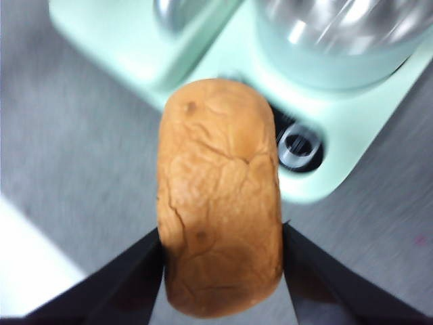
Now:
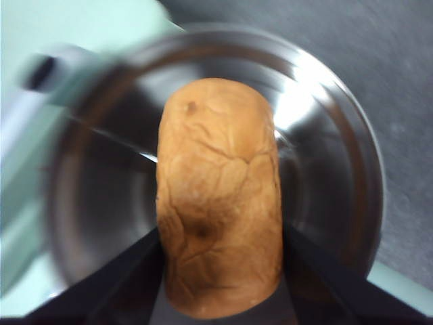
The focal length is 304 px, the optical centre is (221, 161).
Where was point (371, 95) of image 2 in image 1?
out of view
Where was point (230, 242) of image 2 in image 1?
moved
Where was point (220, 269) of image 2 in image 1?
moved
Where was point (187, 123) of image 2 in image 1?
moved
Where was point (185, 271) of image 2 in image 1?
moved
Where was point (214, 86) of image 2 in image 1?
moved
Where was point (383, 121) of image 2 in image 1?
out of view
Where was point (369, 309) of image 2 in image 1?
on the gripper
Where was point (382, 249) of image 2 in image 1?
out of view
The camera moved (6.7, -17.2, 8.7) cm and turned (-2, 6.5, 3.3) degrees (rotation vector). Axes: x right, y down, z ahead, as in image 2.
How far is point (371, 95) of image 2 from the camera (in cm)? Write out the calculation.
Same point in image 1: out of view, so can't triangulate
Estimated depth ≈ 27.9 cm
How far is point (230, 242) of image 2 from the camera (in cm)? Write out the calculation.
Same point in image 1: it moved, so can't triangulate
Estimated depth ≈ 10.0 cm
